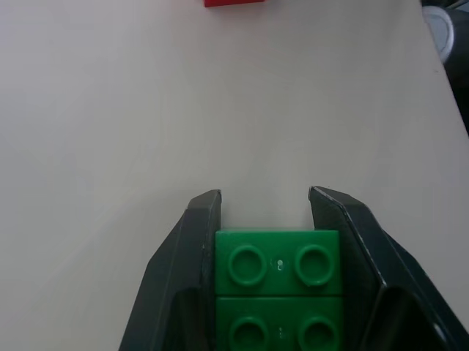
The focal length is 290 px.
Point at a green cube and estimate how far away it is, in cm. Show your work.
Position in the image: (258, 262)
Opposite edges: (278, 230), (278, 295)
Apparent size = 295 - 230 = 65 px
True size ~ 1.6 cm
Distance = focal length * true size / apparent size = 290 * 1.6 / 65 = 7.1 cm
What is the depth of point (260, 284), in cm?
7.1
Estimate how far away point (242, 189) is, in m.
0.113
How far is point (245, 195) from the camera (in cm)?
11.3
